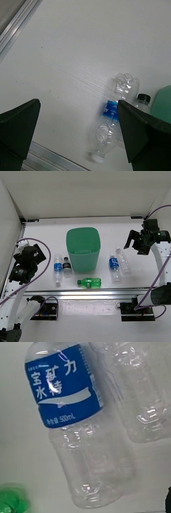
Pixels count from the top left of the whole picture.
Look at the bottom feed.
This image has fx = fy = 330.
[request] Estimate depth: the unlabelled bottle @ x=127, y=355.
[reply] 0.342 metres.
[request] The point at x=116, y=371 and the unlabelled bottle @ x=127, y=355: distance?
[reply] 0.020 metres.
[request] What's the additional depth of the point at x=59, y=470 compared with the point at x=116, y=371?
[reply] 0.059 metres.
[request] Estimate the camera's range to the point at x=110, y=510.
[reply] 0.410 metres.
